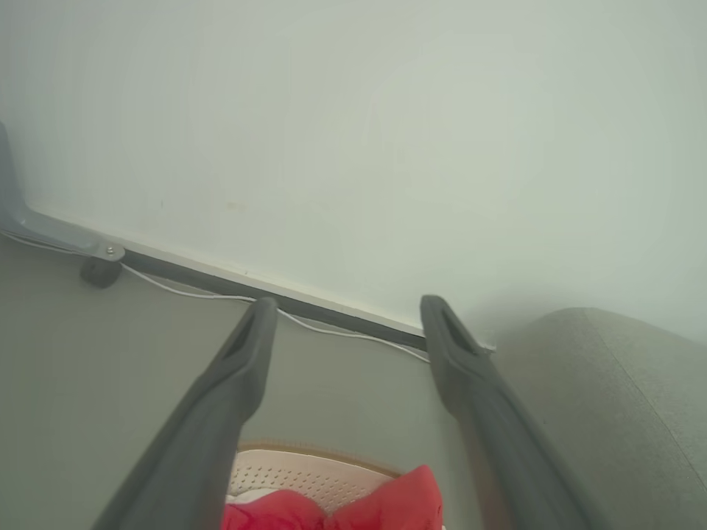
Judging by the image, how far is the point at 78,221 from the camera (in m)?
0.671

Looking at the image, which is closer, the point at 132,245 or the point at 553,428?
the point at 553,428

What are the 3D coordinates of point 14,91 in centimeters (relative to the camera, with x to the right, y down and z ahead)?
(-51.6, -26.5, 53.1)

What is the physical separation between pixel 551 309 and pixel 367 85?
0.634m

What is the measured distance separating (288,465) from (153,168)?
20.44 inches

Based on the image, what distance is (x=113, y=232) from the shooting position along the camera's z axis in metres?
0.686

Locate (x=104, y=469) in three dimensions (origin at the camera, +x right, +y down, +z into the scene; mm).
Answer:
(-330, 271, 453)

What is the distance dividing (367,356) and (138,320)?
18.21 inches

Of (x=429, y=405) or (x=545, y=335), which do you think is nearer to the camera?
(x=545, y=335)

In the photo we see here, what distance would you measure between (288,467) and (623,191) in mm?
710

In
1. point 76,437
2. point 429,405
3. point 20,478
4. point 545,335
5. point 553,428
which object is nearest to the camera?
point 20,478

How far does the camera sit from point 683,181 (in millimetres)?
615

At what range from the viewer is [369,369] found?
774 mm

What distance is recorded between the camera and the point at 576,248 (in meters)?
0.709

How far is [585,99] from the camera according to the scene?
0.542 meters

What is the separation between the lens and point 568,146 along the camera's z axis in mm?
586

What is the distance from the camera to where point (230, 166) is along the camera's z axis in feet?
2.004

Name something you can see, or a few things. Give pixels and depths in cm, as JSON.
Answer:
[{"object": "clothing", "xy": [355, 507], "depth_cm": 45.7}]
